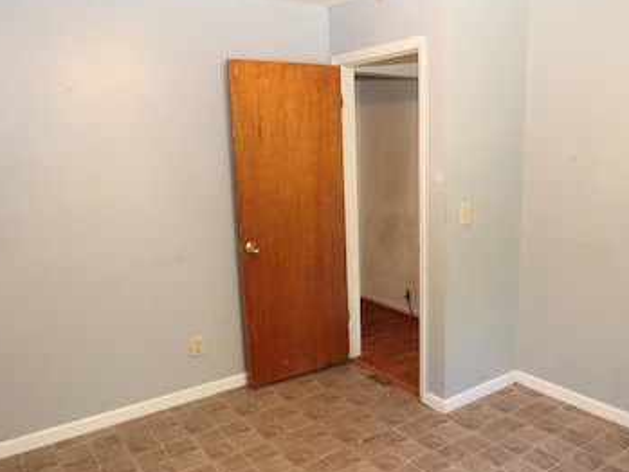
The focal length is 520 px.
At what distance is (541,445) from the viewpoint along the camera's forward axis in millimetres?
2486

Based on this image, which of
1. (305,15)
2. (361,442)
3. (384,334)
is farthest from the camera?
(384,334)

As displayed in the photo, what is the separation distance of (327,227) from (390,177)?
1.47m

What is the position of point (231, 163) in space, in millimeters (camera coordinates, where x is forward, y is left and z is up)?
(3110, 478, 427)

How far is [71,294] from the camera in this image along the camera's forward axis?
2.71 metres

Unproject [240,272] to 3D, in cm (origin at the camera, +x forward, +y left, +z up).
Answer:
(317, 44, -23)

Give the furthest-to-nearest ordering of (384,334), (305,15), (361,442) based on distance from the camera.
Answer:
(384,334) → (305,15) → (361,442)

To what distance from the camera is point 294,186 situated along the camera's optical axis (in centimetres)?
320

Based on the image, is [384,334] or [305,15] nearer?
[305,15]

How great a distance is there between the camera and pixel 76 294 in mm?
2726

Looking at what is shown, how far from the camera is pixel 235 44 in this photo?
9.99 feet

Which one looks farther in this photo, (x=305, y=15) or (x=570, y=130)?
(x=305, y=15)

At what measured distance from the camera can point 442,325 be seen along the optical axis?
280 centimetres

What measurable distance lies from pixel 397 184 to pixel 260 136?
6.04 ft

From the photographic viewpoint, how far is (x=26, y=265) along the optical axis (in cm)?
259

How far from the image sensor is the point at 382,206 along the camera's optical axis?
4762 millimetres

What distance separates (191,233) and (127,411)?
1.05 metres

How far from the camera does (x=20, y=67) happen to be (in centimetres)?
250

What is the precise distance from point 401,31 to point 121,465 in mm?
2615

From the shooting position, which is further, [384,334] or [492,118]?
[384,334]

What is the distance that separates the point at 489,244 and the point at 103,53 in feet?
7.41

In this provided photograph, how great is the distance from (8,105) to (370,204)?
3.11 metres

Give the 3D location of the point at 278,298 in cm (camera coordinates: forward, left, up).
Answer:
(324, 21, -39)
